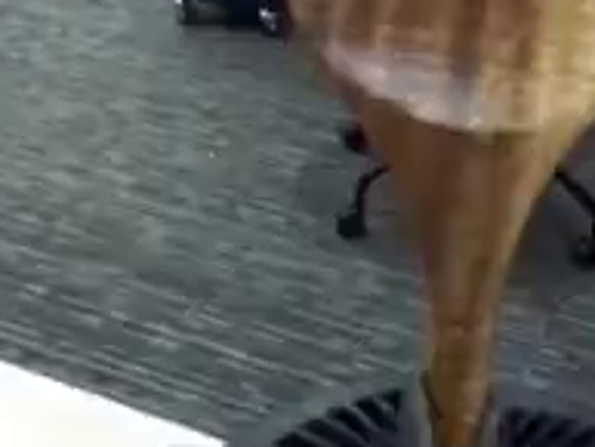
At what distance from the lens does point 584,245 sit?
2.513 m

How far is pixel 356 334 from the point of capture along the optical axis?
7.103 feet

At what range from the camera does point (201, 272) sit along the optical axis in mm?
2340

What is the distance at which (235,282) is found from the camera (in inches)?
90.88

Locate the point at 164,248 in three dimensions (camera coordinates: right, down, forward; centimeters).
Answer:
(-27.1, 5.4, 242.2)

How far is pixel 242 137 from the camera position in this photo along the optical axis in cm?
291.0

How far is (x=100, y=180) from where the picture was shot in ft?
8.792

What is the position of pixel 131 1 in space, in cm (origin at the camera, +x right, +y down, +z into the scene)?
(-51.6, -70.3, 374.6)

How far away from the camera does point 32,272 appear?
91.47 inches

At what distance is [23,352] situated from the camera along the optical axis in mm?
2077

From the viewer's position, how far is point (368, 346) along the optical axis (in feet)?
6.971

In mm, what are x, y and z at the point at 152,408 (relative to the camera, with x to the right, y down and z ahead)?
(-242, 317, 1951)

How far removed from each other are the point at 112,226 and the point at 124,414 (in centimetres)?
197.2
